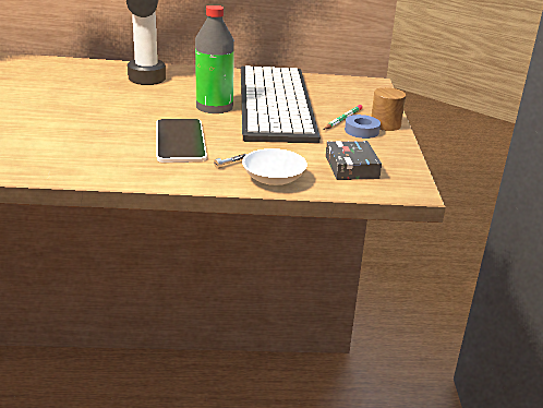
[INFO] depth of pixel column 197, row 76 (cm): 114.7
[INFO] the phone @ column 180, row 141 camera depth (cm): 103.8
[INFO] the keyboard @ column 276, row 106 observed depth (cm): 116.9
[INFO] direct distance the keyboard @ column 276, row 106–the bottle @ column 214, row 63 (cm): 13.6
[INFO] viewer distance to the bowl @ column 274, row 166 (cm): 98.2
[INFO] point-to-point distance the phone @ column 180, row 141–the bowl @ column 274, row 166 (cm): 16.5
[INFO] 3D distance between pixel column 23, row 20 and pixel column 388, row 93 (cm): 85.8
